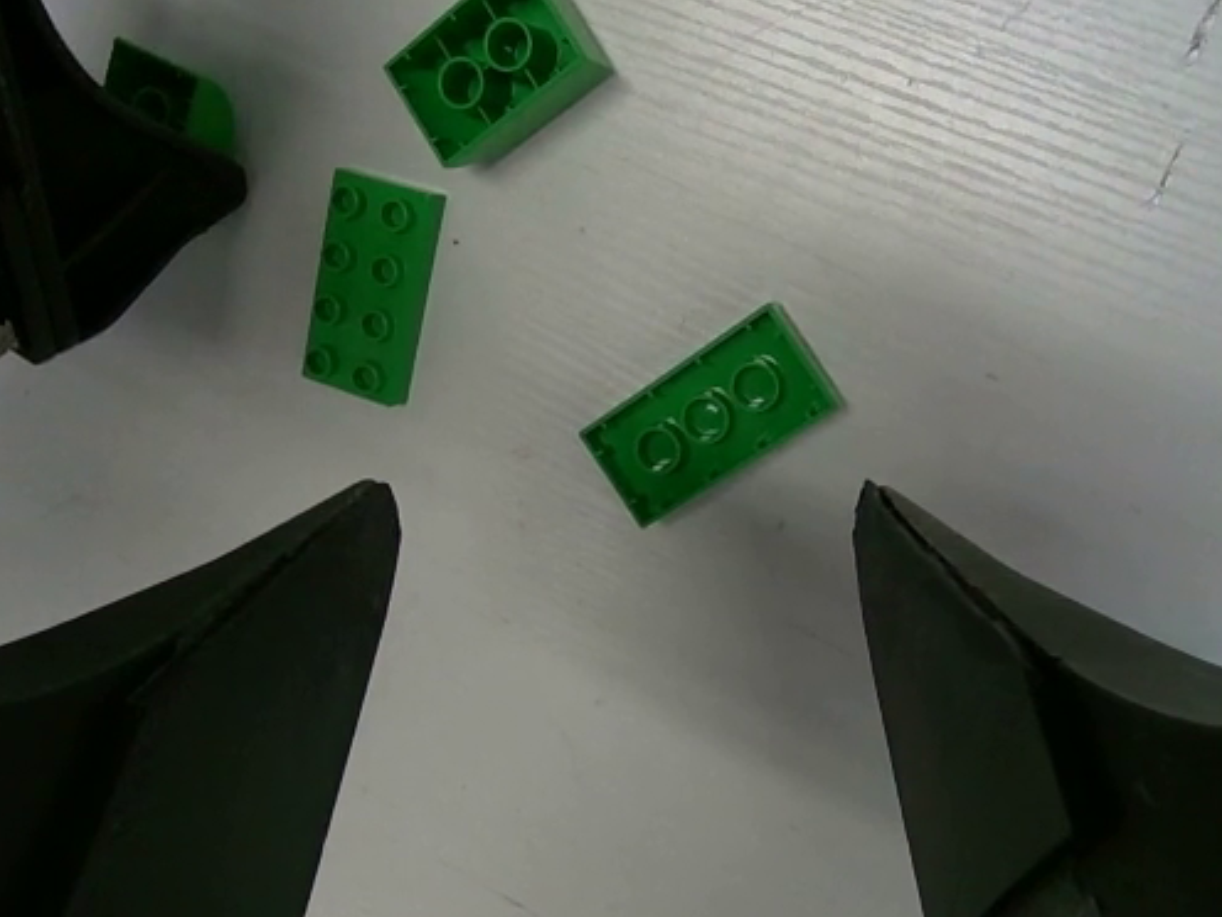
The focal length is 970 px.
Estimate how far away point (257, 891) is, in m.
0.100
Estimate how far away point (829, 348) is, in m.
0.252
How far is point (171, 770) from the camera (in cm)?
8.2
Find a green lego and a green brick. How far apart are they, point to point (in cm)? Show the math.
Green lego: pixel (508, 57), depth ≈ 24.7 cm
Green brick: pixel (755, 385), depth ≈ 25.2 cm
Gap in the image plane ≈ 10.5 cm
Depth gap = 25.2 - 24.7 = 0.5 cm
Straight-line distance = sqrt(gap in the image plane^2 + depth gap^2) = sqrt(10.5^2 + 0.5^2) = 10.5 cm
